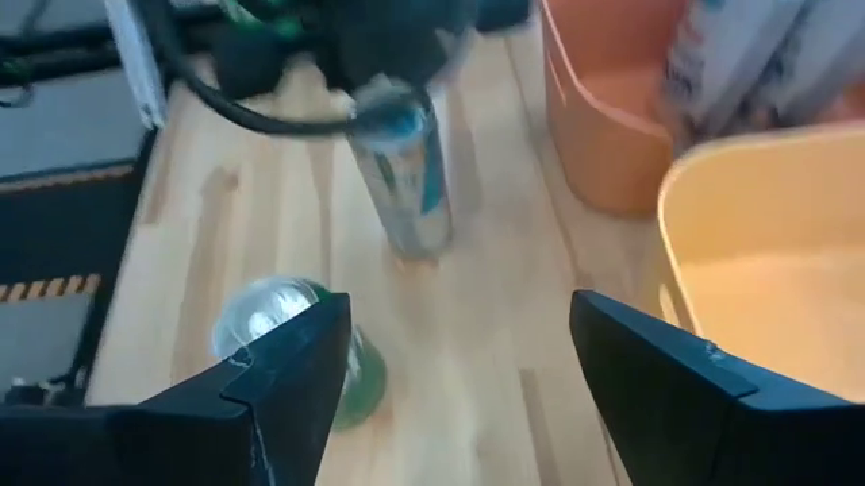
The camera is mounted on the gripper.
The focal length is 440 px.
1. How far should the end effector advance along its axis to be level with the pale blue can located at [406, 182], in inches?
6.9 inches
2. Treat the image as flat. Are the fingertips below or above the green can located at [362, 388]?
above
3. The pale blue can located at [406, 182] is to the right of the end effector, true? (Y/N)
N
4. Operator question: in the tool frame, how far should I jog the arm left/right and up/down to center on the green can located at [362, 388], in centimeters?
5.0 centimeters left; 11.3 centimeters down
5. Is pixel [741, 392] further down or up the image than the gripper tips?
down
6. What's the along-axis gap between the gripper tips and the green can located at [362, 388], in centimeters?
11.2 centimeters
